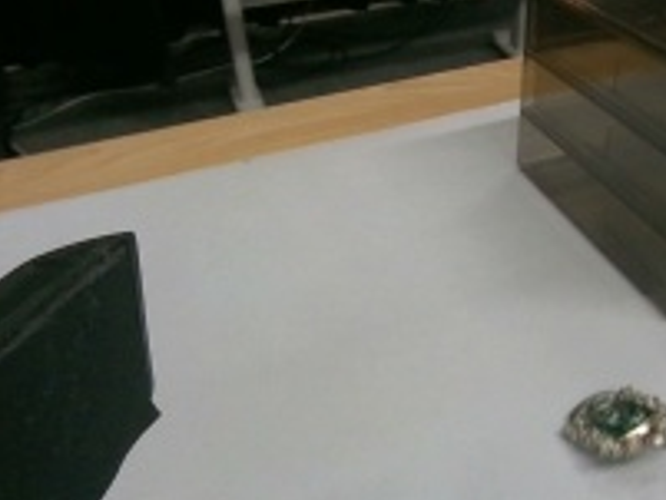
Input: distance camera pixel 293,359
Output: 29.3 cm
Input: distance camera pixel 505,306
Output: 30.2 cm
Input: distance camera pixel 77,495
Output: 7.9 cm
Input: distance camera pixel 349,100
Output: 50.1 cm
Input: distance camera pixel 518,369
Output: 27.4 cm
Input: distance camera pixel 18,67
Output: 192.8 cm
